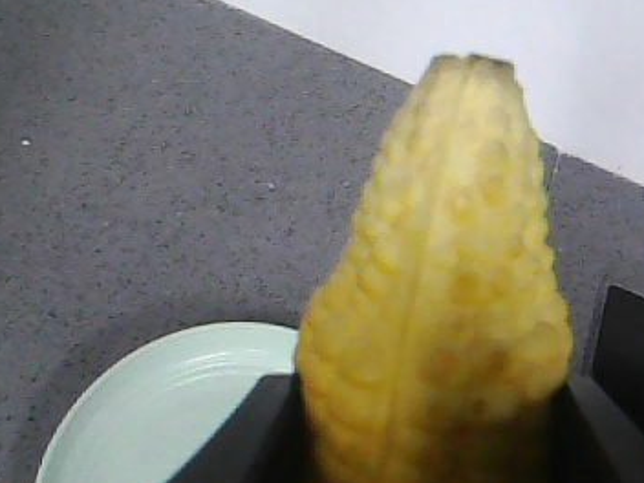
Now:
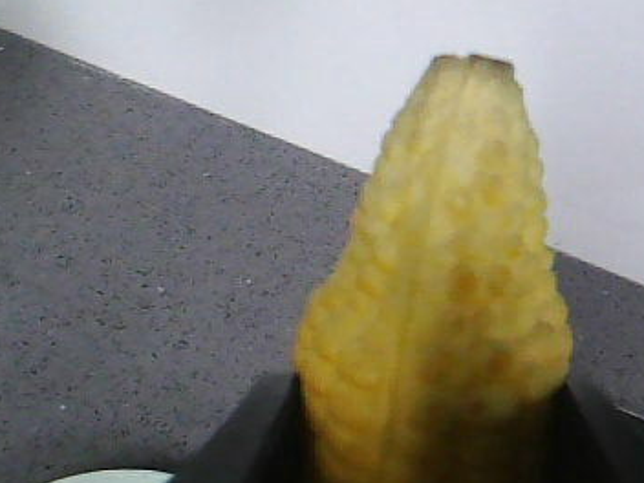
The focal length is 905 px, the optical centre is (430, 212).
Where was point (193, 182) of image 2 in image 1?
[295, 97]
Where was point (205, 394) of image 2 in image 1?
[312, 274]
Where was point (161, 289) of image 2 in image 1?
[271, 186]
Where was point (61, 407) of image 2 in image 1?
[191, 275]
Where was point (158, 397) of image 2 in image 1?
[272, 274]
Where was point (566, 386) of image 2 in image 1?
on the gripper
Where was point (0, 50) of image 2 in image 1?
out of view
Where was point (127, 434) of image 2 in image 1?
[247, 302]
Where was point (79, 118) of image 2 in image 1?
[195, 37]
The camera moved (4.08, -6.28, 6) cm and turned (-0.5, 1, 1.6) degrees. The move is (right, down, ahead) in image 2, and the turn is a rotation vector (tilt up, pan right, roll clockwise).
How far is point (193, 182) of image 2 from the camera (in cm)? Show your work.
Same point in image 1: (295, 97)
Lens distortion: small
Without the rotation = (295, 97) rotated by (0.5, -1, -1.6) degrees = (275, 93)
Shift in y = 93 − 182 = -89 px
Pixels from centre = 93 − 212 = -119 px
Depth = (focal length × move down − pixels from centre × move ahead) / shift = (905 × (-6.28) − (-119) × 6) / (-89) = (-5683.4 − (-714)) / (-89) = -4969.4 / (-89) = 55.8 cm
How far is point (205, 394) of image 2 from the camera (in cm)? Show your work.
Same point in image 1: (312, 274)
Lens distortion: small
Without the rotation = (312, 274) rotated by (0.5, -1, -1.6) degrees = (298, 270)
Shift in y = 270 − 394 = -124 px
Pixels from centre = 270 − 212 = 58 px
Depth = (focal length × move down − pixels from centre × move ahead) / shift = (905 × (-6.28) − 58 × 6) / (-124) = (-5683.4 − 348) / (-124) = -6031.4 / (-124) = 48.6 cm
